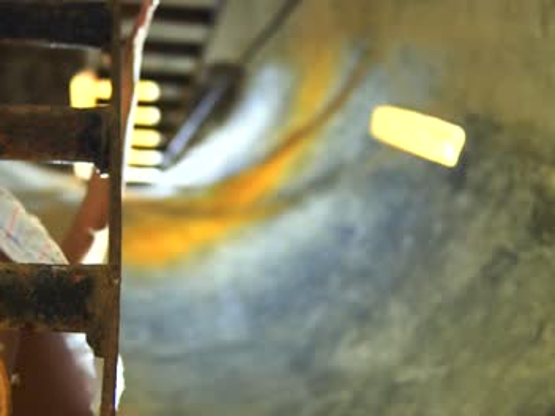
From where this photo was taken, how far away is the glowing yellow lamp at (418, 134)? In feet, please. Tell me briefly.

About 13.6 ft.

Give me the longest visible dimension of the glowing yellow lamp at (418, 134). In feet, please. Tell me briefly.

0.9 ft.

